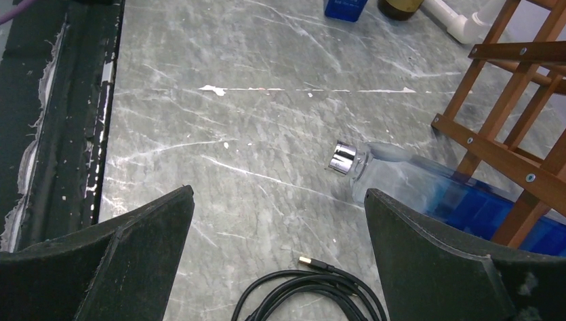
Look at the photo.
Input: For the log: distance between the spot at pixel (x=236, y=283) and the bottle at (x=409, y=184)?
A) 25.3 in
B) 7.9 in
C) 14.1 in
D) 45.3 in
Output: B
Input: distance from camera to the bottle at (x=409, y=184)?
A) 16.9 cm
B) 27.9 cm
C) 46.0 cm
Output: B
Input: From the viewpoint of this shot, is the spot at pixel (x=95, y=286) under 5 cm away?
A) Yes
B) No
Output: B
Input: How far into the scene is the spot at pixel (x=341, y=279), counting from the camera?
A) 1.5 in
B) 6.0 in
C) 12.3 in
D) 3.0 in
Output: C
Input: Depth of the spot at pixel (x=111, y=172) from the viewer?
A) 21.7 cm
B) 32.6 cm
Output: B
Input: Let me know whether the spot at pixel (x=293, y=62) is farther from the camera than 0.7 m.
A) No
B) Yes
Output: A
